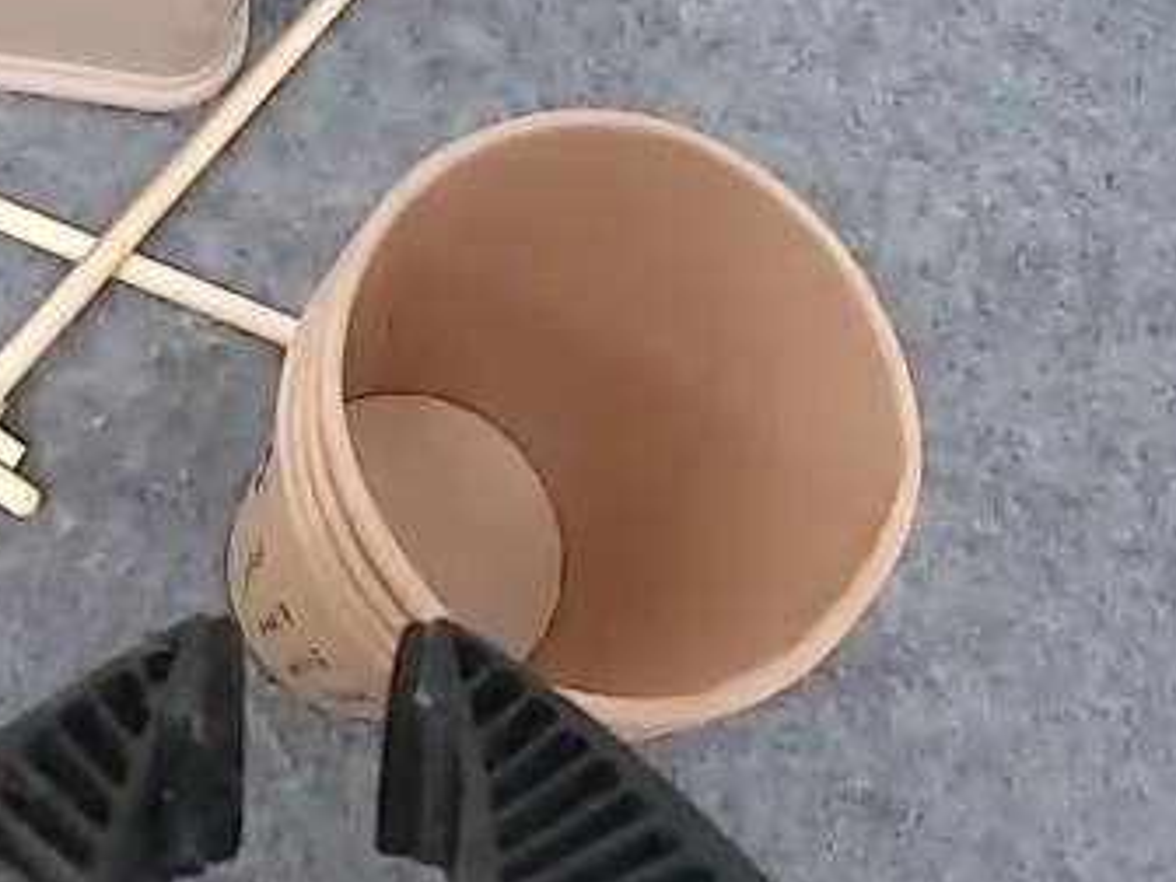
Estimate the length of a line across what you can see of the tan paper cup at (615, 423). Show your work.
Physical size ≈ 7.7 cm
Endpoints: (281, 395), (919, 449)
Size in pixels = √((919 − 281)² + (449 − 395)²) = 640 px
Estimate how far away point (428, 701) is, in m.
0.127
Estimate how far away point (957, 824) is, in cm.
30.1
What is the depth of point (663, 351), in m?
0.232
